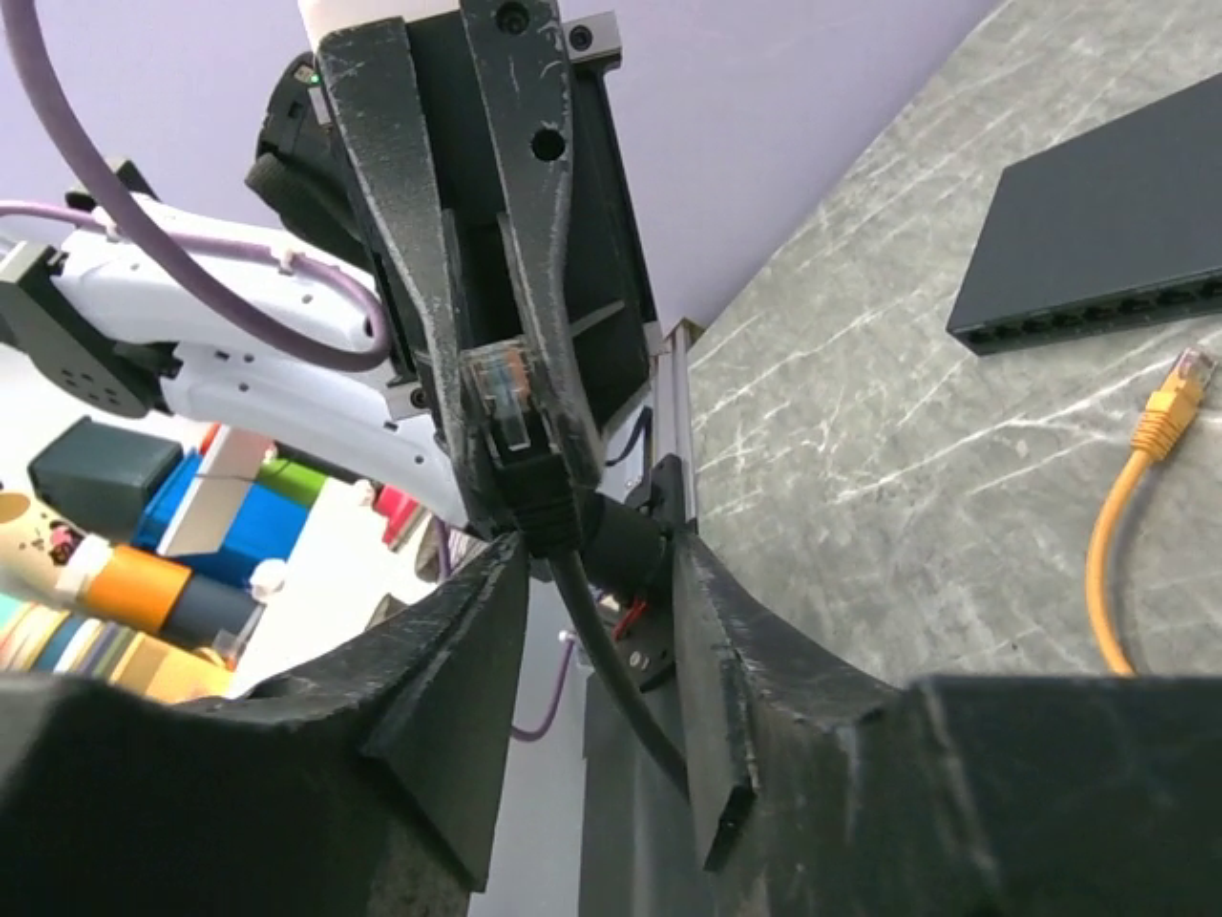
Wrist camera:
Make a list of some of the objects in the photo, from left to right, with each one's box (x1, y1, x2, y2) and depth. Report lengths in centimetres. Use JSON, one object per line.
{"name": "orange tape roll", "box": [82, 546, 191, 634], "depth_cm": 219.9}
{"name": "black box", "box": [947, 76, 1222, 355], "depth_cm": 30.5}

